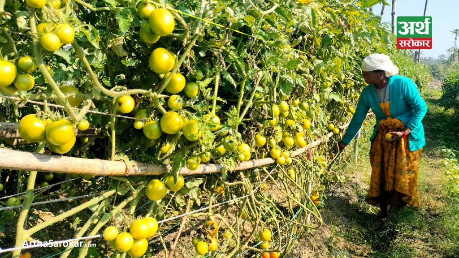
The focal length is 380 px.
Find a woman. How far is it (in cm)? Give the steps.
Location: (396, 124)
Edges: (383, 55), (396, 209)
Span in the image = sqrt((396 - 383)^2 + (209 - 55)^2) = 155 px
Actual span ≈ 134.1 cm
Depth = focal length * actual span / span in the image = 380 * 134.1 / 155 = 328.8 cm
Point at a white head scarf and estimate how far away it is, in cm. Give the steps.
Location: (379, 64)
Edges: (361, 61), (398, 69)
Span in the image = sqrt((398 - 361)^2 + (69 - 61)^2) = 38 px
Actual span ≈ 30.4 cm
Depth = focal length * actual span / span in the image = 380 * 30.4 / 38 = 304.0 cm
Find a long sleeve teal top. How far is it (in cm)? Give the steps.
Location: (399, 110)
Edges: (354, 113), (426, 107)
Span in the image = sqrt((426 - 354)^2 + (113 - 107)^2) = 72 px
Actual span ≈ 61.2 cm
Depth = focal length * actual span / span in the image = 380 * 61.2 / 72 = 323.0 cm
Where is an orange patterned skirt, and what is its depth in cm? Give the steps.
Location: (393, 165)
Edges: (386, 102), (397, 204)
Span in the image = sqrt((397 - 386)^2 + (204 - 102)^2) = 103 px
Actual span ≈ 91.4 cm
Depth = focal length * actual span / span in the image = 380 * 91.4 / 103 = 337.2 cm
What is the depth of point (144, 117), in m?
1.725
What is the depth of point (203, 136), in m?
1.711
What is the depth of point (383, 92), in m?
3.275
